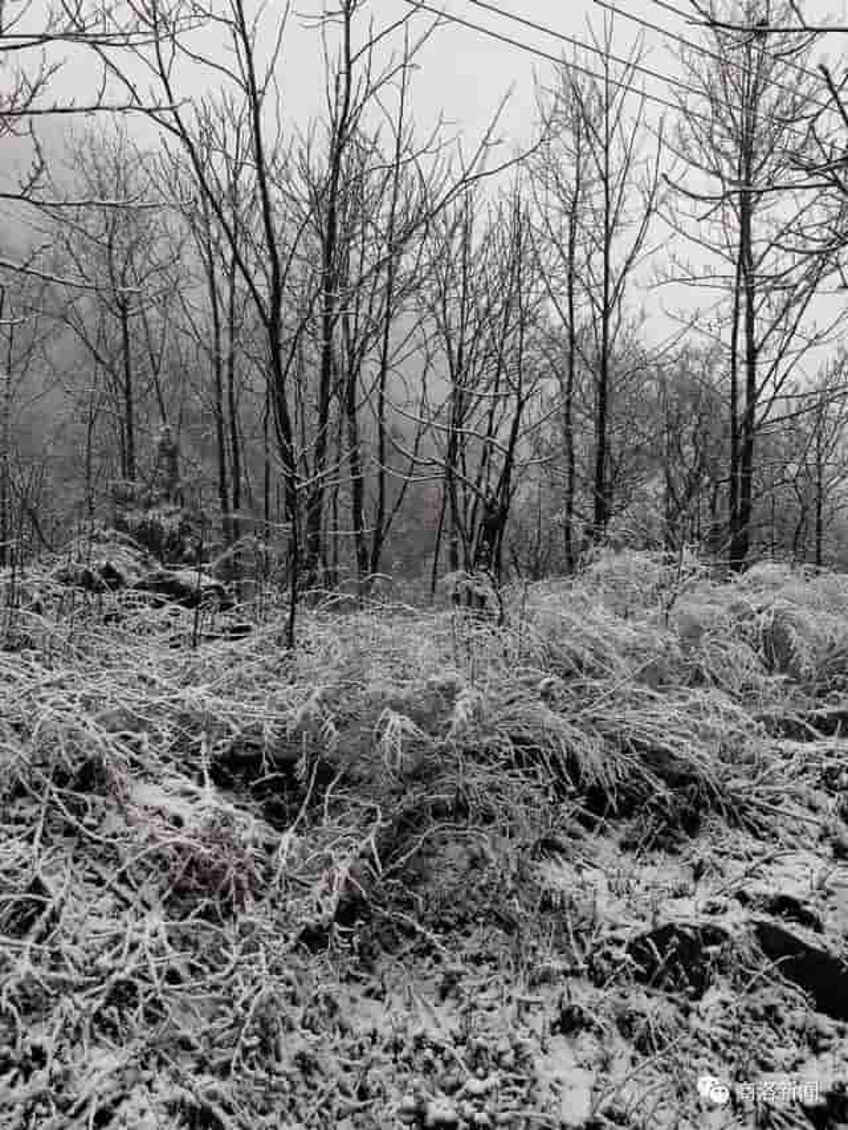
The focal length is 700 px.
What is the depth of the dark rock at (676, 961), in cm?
236.7
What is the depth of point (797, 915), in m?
2.508
